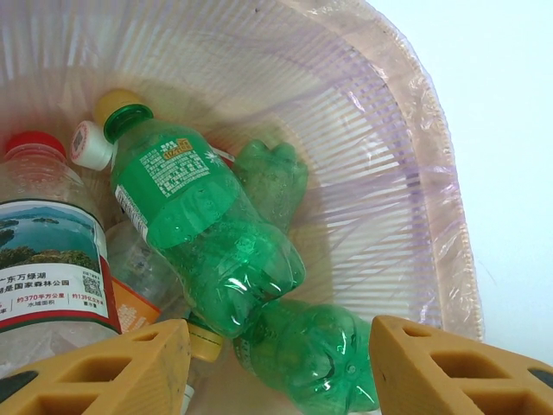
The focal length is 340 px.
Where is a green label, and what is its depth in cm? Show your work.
Location: (162, 173)
Endpoints: (125, 211), (208, 144)
Apparent size = √((208 − 125)² + (211 − 144)²) = 107 px
Real size ≈ 5.7 cm
Distance from the camera = focal length × real size ÷ apparent size = 340 × 5.7 ÷ 107 = 18.1 cm
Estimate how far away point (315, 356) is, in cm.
18.0
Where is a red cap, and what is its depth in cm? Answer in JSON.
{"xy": [29, 137], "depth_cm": 21.3}
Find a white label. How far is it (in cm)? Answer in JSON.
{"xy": [130, 207], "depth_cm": 17.9}
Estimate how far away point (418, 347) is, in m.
0.071
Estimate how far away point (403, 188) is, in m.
0.225
